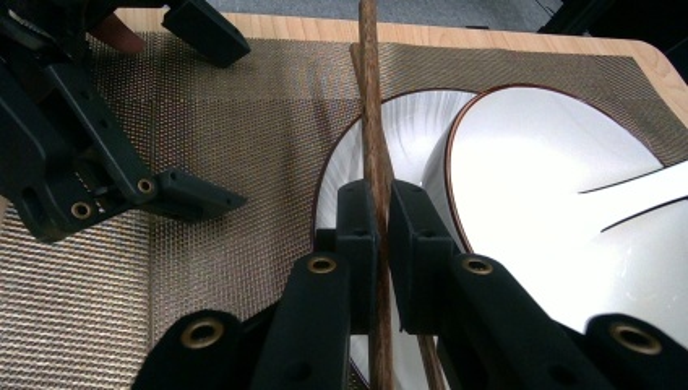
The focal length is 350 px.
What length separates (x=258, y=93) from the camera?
0.678 feet

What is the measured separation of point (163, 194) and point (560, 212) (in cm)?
16.3

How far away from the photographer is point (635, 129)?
0.913 feet

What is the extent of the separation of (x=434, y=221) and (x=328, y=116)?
0.144m

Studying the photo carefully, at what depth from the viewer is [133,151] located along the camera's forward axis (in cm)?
12.0

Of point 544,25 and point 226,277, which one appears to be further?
point 544,25

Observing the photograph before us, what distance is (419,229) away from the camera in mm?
78

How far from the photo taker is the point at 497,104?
0.143 metres

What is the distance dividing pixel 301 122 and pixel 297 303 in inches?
6.16

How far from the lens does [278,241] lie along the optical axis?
17.2 cm

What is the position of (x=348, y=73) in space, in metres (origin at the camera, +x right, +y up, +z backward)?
(0.003, 0.078, -0.229)

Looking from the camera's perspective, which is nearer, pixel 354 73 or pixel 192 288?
pixel 192 288

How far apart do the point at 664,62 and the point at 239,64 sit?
0.391m

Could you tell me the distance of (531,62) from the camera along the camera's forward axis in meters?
0.283

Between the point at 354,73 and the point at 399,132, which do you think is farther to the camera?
the point at 354,73

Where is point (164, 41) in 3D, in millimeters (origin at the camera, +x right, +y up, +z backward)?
(-105, 90, -206)

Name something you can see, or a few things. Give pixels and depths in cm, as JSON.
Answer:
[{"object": "brown wooden chopsticks", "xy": [374, 122], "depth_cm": 11.9}, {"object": "white bowl", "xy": [536, 187], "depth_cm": 15.6}]

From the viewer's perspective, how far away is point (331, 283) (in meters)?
0.066
